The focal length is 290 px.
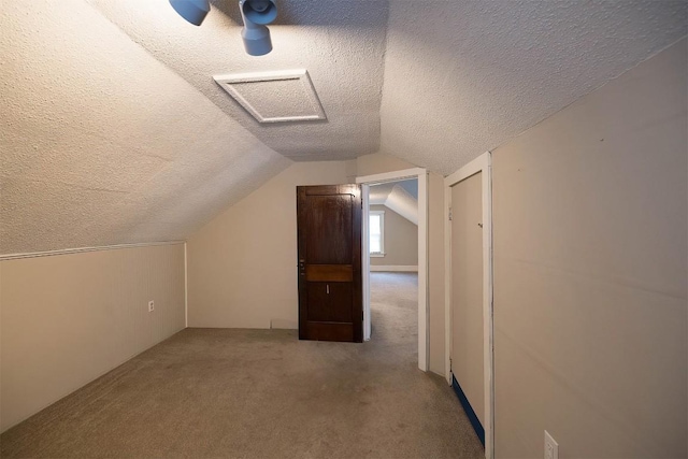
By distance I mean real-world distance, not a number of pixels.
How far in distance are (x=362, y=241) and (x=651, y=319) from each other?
8.84 ft

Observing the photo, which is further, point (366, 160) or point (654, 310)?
point (366, 160)

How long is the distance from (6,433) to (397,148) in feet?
11.2

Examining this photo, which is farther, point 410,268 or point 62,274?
point 410,268

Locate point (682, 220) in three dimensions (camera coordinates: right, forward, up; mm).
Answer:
(746, 640, 19)

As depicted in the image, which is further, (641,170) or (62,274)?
(62,274)

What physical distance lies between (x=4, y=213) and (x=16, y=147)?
0.55 metres

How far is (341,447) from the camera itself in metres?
1.73

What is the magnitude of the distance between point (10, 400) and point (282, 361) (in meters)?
1.85

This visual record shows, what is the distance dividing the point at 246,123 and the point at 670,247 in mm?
2253

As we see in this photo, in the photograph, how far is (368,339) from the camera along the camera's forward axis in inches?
135

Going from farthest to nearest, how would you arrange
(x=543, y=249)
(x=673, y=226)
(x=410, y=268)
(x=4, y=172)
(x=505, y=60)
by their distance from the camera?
(x=410, y=268) → (x=4, y=172) → (x=543, y=249) → (x=505, y=60) → (x=673, y=226)

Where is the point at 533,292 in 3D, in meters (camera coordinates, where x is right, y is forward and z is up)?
(0.81, 1.24, -0.27)

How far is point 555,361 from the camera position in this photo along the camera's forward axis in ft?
3.57

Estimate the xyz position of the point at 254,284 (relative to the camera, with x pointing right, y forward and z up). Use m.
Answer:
(-1.18, 3.81, -0.72)

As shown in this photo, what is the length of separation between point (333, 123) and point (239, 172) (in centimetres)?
126

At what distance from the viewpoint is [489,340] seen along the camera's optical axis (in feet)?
5.41

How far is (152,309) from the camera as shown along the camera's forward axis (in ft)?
10.7

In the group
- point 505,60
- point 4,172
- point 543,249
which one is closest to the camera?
point 505,60

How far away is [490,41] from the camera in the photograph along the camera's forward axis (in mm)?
916

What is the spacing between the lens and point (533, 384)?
1.24m

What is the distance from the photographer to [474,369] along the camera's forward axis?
1957mm

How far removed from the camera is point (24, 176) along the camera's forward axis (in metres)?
1.46
